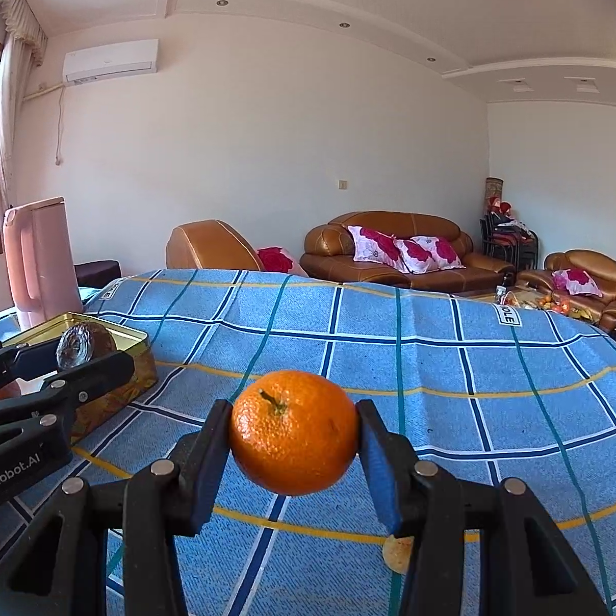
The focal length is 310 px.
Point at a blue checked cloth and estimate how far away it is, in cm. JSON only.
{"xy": [492, 392], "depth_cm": 26.3}
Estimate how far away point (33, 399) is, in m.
0.091
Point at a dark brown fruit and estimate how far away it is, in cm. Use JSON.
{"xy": [84, 341], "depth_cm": 13.9}
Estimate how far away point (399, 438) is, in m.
0.089
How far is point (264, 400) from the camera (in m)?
0.101
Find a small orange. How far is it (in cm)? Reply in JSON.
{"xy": [294, 425], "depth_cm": 9.4}
